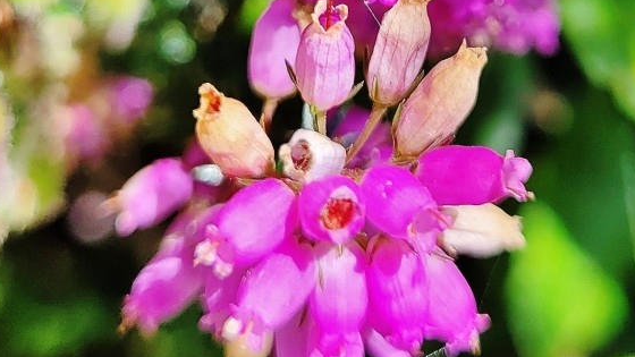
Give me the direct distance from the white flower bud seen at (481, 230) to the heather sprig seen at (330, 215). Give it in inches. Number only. 0.3
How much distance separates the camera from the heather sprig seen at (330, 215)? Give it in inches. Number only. 2.1
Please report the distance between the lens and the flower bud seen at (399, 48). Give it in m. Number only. 0.055
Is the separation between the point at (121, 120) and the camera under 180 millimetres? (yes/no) yes
